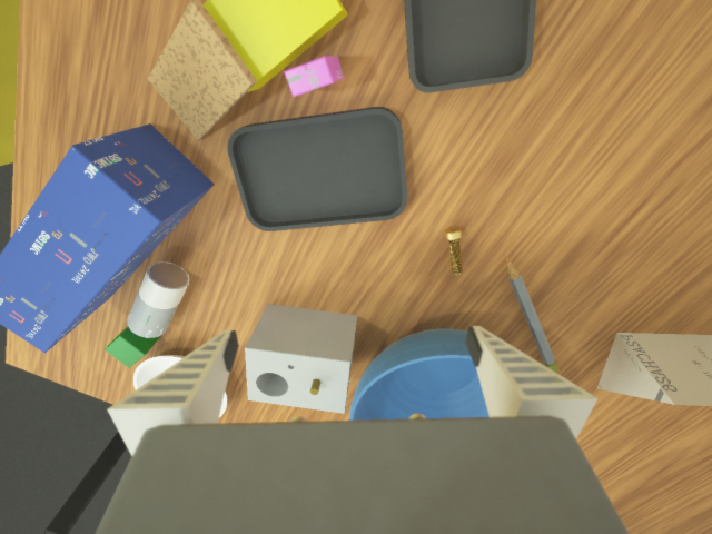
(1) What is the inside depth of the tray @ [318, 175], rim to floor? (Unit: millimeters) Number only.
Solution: 9
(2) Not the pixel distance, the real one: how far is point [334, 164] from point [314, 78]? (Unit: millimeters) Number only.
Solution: 74
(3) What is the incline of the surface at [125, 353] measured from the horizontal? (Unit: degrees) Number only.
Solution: 0
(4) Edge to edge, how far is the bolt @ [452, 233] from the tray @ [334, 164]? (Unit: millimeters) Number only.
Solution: 36
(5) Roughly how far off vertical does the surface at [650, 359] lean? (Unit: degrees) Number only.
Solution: 0
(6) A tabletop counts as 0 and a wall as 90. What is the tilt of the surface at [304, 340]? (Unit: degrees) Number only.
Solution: 90
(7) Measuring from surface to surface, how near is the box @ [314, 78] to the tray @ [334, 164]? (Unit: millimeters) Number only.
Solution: 16
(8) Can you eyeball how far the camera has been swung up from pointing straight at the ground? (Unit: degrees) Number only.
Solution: 29
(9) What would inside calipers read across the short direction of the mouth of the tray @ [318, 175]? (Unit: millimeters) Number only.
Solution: 69
